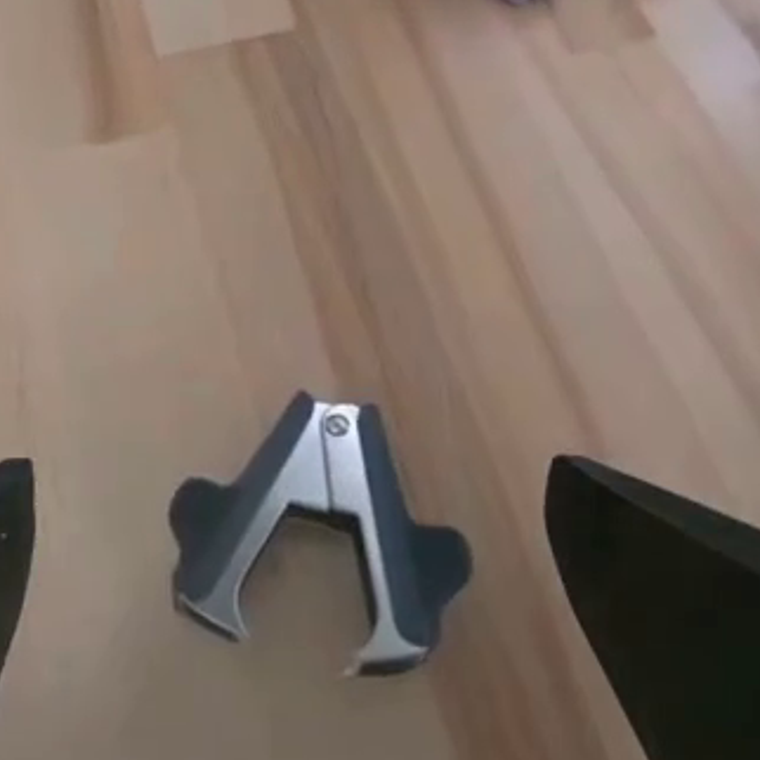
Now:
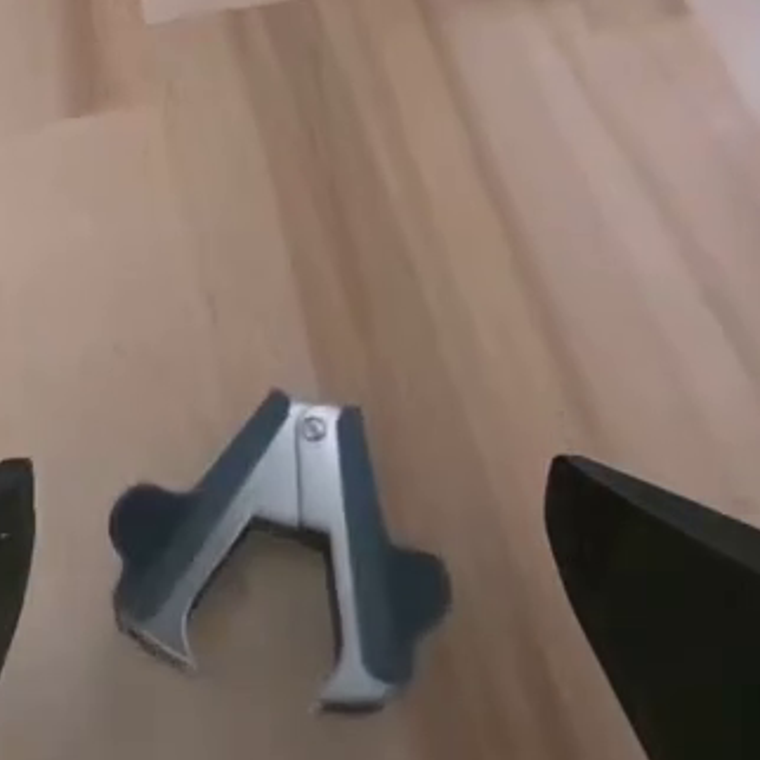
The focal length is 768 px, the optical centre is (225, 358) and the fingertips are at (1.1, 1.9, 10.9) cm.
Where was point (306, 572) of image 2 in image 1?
[339, 551]
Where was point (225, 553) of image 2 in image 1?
[267, 537]
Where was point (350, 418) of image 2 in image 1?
[369, 415]
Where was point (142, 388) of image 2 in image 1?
[178, 393]
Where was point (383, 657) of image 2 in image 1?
[413, 623]
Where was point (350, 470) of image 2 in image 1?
[372, 460]
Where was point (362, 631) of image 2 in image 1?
[392, 600]
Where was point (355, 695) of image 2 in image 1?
[389, 656]
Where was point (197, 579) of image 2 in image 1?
[243, 561]
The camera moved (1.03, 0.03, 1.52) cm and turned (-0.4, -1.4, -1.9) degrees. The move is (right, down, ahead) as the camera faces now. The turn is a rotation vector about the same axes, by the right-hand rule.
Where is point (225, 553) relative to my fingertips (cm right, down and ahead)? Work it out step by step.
Match in image 1: (267, 537)
Lens distortion: small
Without the rotation = (267, 537) rotated by (0.4, 1.4, 1.9) degrees = (280, 533)
Parallax in x = 280 - 225 = 55 px
Pixels from centre = 280 - 225 = 55 px
Depth = (focal length * move right - pixels from centre * move ahead) / parallax = (768 * 1.03 - 55 * 1.52) / 55 = (791.04 - 83.6) / 55 = 707.44 / 55 = 12.9 cm
Right of the camera = (x - centre x) * depth / focal length = (225 - 225) * 12.9 / 768 = 0.0 cm
Down from the camera = (y - centre y) * depth / focal length = (553 - 358) * 12.9 / 768 = 3.3 cm
Offset = (right, down, depth) - fingertips = (0.0, 3.3, 12.9) - (1.1, 1.9, 10.9) = (-1.1, 1.4, 2.0) cm
If I closed now, would that point be between the fingertips? no
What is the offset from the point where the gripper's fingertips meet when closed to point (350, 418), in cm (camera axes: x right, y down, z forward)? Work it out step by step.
Match in image 1: (369, 415)
Lens distortion: small
Without the rotation = (369, 415) rotated by (0.4, 1.4, 1.9) degrees = (387, 415)
Parallax in x = 387 - 350 = 37 px
Pixels from centre = 387 - 225 = 162 px
Depth = (focal length * move right - pixels from centre * move ahead) / parallax = (768 * 1.03 - 162 * 1.52) / 37 = (791.04 - 246.24) / 37 = 544.8 / 37 = 14.7 cm
Right of the camera = (x - centre x) * depth / focal length = (350 - 225) * 14.7 / 768 = 2.4 cm
Down from the camera = (y - centre y) * depth / focal length = (418 - 358) * 14.7 / 768 = 1.1 cm
Offset = (right, down, depth) - fingertips = (2.4, 1.1, 14.7) - (1.1, 1.9, 10.9) = (1.3, -0.8, 3.8) cm
If I closed now, would that point be between the fingertips? no
